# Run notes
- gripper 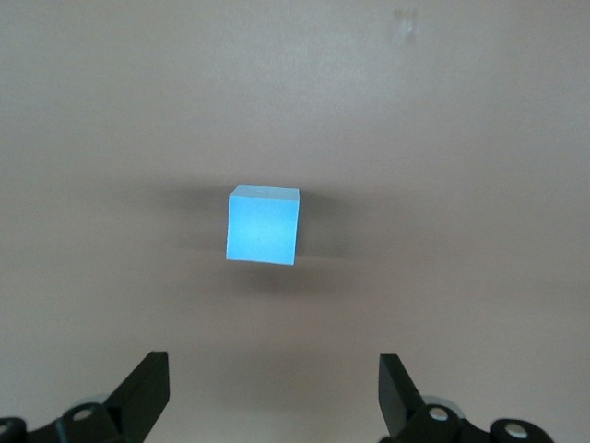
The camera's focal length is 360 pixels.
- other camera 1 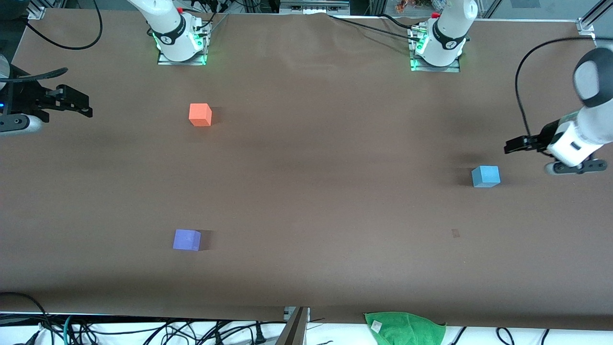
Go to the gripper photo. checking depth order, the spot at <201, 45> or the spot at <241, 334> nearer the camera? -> spot at <201, 45>
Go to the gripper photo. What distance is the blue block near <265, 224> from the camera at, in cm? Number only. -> 30.7
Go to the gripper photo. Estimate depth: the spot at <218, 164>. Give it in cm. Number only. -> 35.9
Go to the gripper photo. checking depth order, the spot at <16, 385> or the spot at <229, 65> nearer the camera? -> spot at <229, 65>
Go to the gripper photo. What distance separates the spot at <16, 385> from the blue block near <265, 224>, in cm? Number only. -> 39.5
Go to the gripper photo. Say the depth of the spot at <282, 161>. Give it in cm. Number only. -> 35.9
